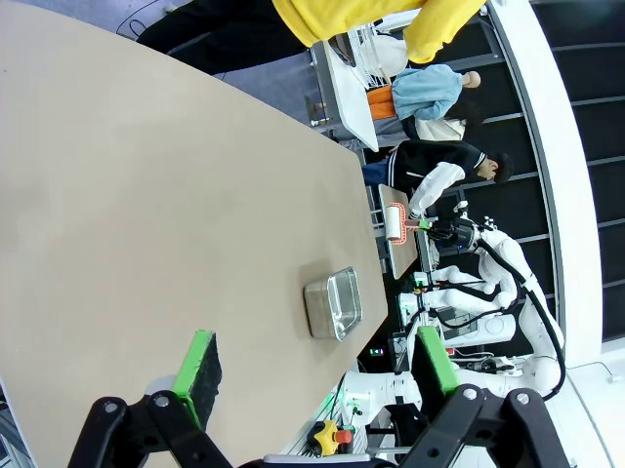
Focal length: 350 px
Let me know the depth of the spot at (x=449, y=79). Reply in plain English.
The spot at (x=449, y=79) appears at a camera distance of 2.863 meters.
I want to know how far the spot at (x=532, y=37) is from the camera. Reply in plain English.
Along the camera's viewing axis, the spot at (x=532, y=37) is 3.381 meters out.
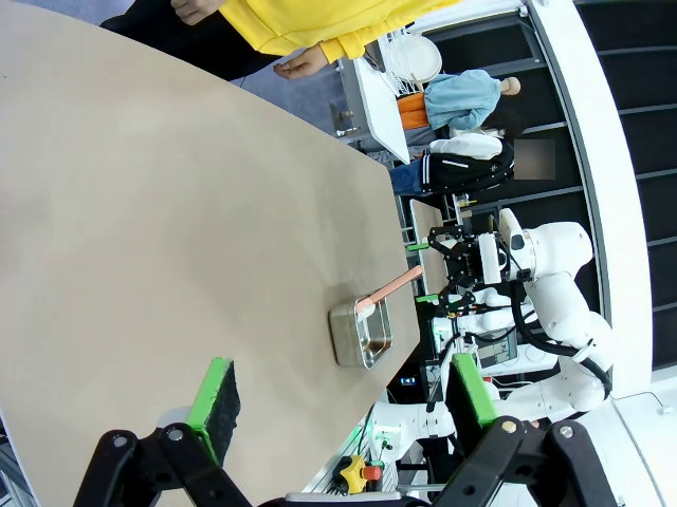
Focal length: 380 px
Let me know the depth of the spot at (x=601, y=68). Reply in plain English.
The spot at (x=601, y=68) appears at a camera distance of 3.304 meters.
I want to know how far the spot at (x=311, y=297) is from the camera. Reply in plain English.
Along the camera's viewing axis, the spot at (x=311, y=297) is 0.614 meters out.
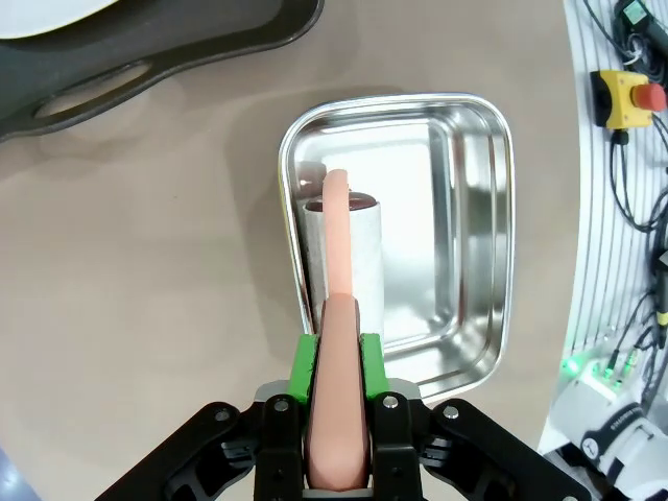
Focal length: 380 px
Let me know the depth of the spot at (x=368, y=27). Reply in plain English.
The spot at (x=368, y=27) appears at a camera distance of 0.205 meters.
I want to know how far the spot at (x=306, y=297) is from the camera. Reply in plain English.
Along the camera's viewing axis, the spot at (x=306, y=297) is 0.192 meters out.
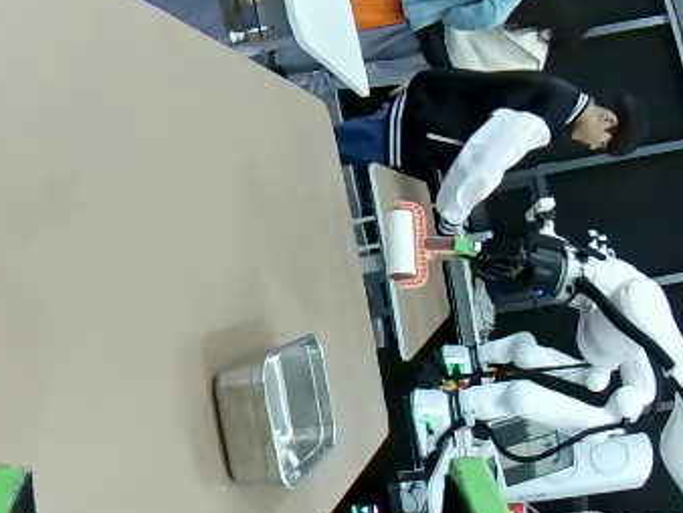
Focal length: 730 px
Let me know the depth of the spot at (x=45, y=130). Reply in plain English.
The spot at (x=45, y=130) appears at a camera distance of 0.469 meters.
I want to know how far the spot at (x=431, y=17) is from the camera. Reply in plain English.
Along the camera's viewing axis, the spot at (x=431, y=17) is 3.392 meters out.
